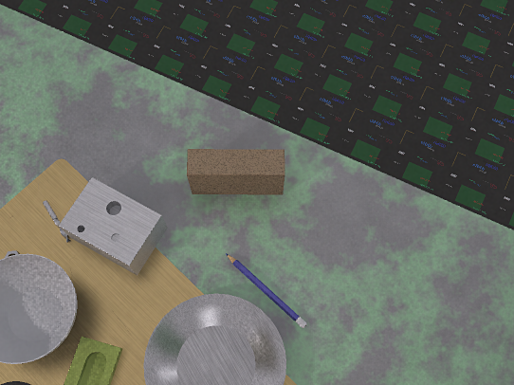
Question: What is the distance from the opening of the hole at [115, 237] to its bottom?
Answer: About 0.3 cm

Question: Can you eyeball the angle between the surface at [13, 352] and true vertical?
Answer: About 38 degrees

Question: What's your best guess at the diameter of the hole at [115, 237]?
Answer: About 1.1 cm

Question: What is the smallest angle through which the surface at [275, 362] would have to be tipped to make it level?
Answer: About 28 degrees

